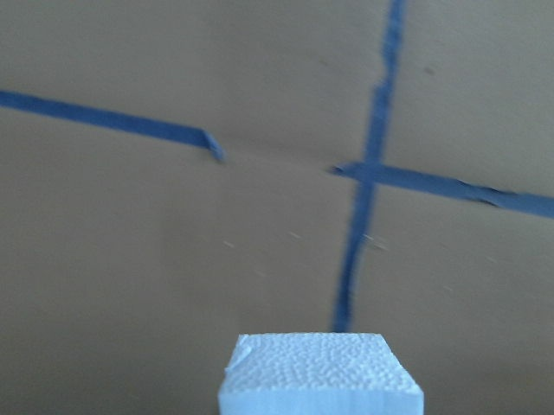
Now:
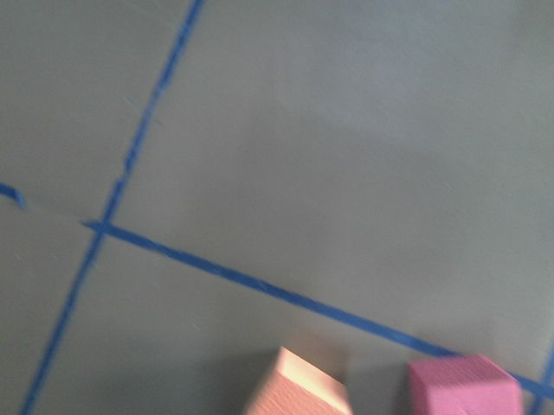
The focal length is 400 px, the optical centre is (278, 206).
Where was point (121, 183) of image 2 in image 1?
[386, 91]
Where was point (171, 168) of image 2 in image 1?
[473, 53]
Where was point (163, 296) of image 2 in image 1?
[498, 273]
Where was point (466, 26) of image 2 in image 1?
out of view
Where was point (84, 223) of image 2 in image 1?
[336, 169]
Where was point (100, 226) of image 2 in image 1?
[366, 171]
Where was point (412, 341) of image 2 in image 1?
out of view
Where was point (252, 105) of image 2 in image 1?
out of view
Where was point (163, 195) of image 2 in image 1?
[466, 102]
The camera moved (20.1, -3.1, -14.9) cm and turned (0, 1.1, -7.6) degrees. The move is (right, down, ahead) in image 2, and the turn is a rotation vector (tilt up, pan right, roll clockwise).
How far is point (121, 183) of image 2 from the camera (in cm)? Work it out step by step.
Same point in image 1: (386, 91)
Lens distortion: small
Corrected for the turn = (386, 91) rotated by (0, -1.1, 7.6) degrees = (392, 106)
Disparity in x = 392 - 121 = 271 px
Pixels from centre = 392 - 278 = 114 px
Depth = (focal length · move right - pixels from centre · move ahead) / disparity = (400 · 20.1 - 114 · (-14.9)) / 271 = (8040 - (-1698.6)) / 271 = 9738.6 / 271 = 35.9 cm
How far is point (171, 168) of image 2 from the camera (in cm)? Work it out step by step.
Same point in image 1: (473, 53)
Lens distortion: small
Corrected for the turn = (473, 53) rotated by (0, -1.1, 7.6) degrees = (482, 81)
Disparity in x = 482 - 171 = 311 px
Pixels from centre = 482 - 278 = 204 px
Depth = (focal length · move right - pixels from centre · move ahead) / disparity = (400 · 20.1 - 204 · (-14.9)) / 311 = (8040 - (-3039.6)) / 311 = 11079.6 / 311 = 35.6 cm
